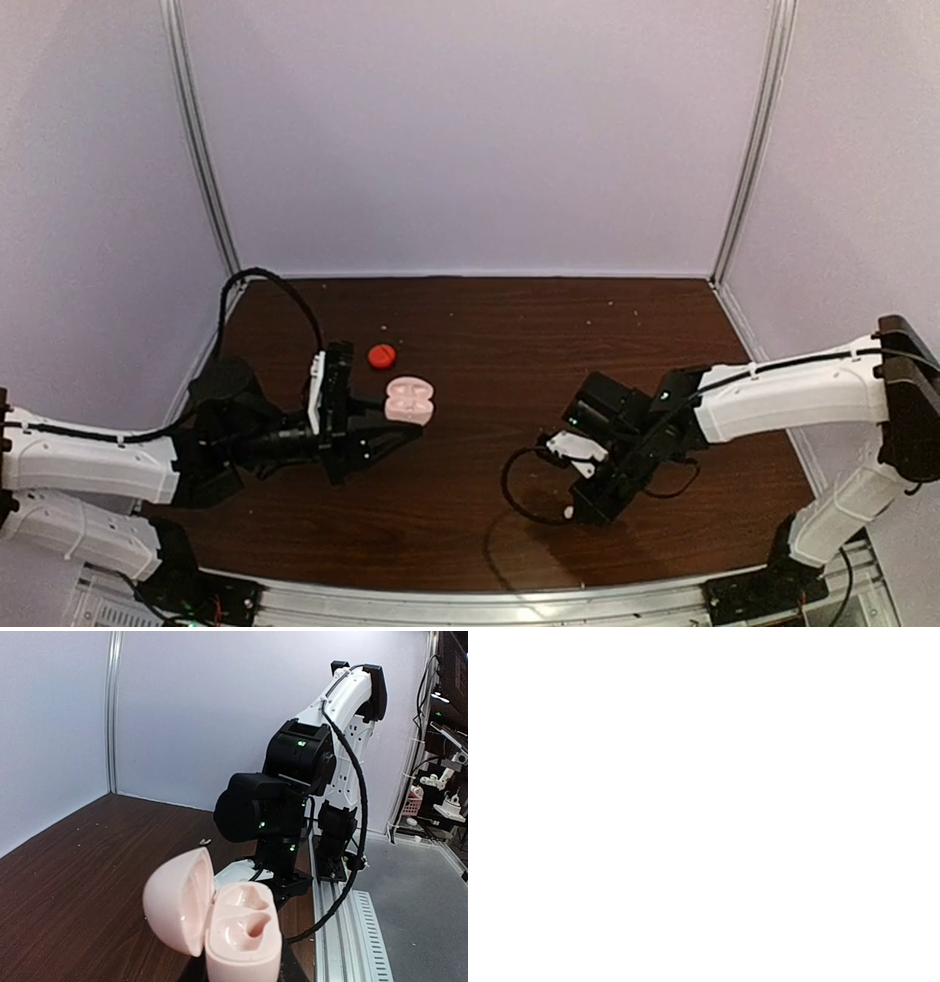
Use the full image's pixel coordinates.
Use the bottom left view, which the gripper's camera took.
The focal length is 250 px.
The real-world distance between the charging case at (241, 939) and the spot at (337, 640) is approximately 77 centimeters.
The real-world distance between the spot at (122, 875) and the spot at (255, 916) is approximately 45 centimeters.
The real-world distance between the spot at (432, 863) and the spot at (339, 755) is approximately 48 centimeters.
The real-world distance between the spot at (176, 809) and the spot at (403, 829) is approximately 83 centimeters.
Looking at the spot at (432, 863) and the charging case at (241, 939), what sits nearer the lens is the charging case at (241, 939).
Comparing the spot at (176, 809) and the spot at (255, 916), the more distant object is the spot at (176, 809).
